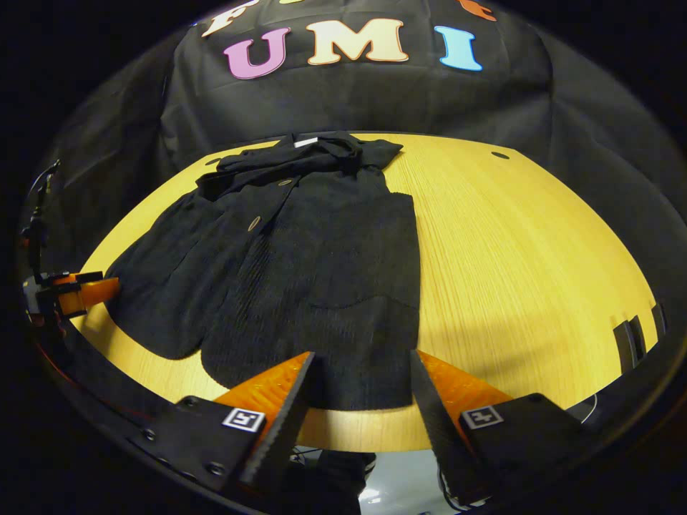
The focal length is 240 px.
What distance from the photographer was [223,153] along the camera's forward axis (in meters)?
0.683

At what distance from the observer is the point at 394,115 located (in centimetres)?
74.5

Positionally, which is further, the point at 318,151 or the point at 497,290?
the point at 318,151

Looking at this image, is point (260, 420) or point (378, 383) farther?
point (378, 383)

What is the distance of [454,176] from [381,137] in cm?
32.5

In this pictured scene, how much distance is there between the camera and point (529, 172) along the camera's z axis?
0.441 meters

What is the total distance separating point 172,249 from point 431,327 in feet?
1.099

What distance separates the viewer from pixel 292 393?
0.091 metres

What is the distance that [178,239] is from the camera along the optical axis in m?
0.282

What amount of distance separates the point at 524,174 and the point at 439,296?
509 mm

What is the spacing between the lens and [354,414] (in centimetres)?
12.5

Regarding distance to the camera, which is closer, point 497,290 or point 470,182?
point 497,290

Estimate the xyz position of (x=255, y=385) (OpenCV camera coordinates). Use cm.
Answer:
(-4.7, 7.4, 9.8)

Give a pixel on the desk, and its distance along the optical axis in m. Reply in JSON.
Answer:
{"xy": [534, 250], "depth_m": 0.225}

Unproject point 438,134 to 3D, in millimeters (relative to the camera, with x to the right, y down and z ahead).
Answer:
(370, -579, 784)

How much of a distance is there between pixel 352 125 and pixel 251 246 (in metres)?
0.814

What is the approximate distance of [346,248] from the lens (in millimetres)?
240

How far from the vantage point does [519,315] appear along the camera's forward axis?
6.48 inches
